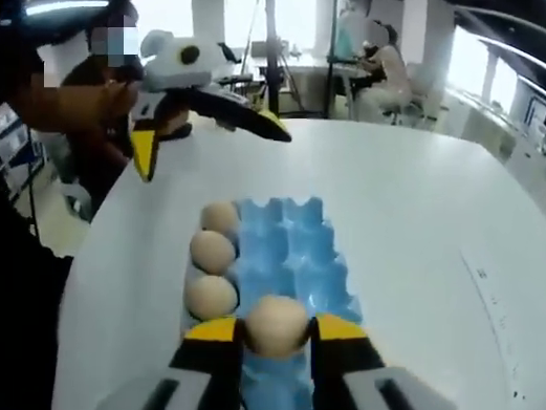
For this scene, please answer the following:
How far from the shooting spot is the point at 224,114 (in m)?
0.228

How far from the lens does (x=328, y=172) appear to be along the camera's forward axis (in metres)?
0.358

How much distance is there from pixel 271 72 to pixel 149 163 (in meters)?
0.624

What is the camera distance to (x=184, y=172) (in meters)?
0.365

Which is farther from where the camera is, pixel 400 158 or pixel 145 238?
pixel 400 158

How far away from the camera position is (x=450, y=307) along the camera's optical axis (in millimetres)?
170

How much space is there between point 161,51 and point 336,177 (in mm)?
308

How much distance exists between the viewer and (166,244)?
246mm

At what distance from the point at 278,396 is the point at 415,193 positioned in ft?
1.171

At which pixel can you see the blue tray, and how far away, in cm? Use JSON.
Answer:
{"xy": [300, 260], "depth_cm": 19.1}

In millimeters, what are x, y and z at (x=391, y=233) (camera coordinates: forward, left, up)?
(258, -155, -36)

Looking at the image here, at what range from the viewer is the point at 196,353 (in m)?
0.064

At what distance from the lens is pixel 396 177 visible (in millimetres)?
354

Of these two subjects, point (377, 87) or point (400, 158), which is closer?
point (400, 158)

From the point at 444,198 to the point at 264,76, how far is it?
620 mm

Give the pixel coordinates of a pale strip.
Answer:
(494,292)

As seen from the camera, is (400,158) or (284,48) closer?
(400,158)

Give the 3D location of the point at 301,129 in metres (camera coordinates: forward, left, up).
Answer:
(0.496, -0.066, 0.179)

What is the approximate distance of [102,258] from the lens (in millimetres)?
226
